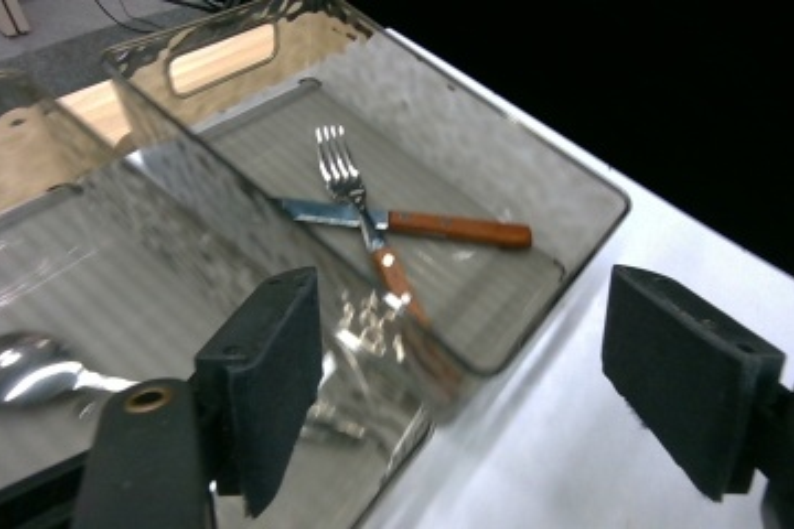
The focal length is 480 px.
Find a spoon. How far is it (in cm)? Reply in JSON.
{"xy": [20, 369], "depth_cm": 21.6}
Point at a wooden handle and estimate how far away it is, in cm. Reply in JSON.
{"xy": [462, 228], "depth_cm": 31.8}
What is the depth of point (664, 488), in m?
0.260
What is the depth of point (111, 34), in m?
1.335
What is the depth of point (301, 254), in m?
0.230
